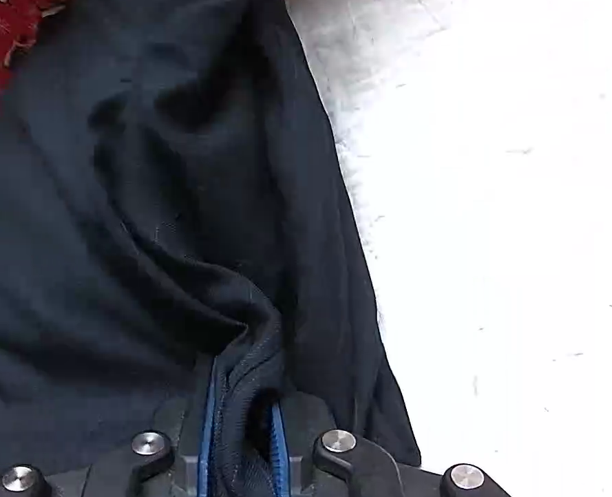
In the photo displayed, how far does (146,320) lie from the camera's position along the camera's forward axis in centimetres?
12.0

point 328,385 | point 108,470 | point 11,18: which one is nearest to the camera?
point 108,470

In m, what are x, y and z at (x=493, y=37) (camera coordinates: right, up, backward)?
(0.074, 0.078, -0.135)

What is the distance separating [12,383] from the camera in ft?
0.394

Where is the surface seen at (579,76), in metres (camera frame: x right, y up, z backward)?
(0.092, 0.055, -0.109)

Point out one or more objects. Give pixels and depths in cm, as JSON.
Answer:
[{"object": "white quilted bed", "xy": [541, 195], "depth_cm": 10.4}]

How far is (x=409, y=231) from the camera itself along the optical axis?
0.120 meters

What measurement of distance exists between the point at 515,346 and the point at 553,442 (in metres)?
0.025

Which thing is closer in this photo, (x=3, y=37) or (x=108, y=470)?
(x=108, y=470)

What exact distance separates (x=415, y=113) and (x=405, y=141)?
0.041 ft

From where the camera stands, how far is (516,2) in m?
0.136

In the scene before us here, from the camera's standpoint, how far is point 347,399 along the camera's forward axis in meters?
0.103

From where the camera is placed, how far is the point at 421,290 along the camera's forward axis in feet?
0.360

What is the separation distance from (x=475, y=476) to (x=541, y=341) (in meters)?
0.038

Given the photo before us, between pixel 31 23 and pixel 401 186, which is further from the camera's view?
pixel 31 23

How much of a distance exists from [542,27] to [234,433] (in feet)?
0.548

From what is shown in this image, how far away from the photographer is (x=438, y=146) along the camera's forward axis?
12.7 cm

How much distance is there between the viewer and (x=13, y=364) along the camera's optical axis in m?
0.121
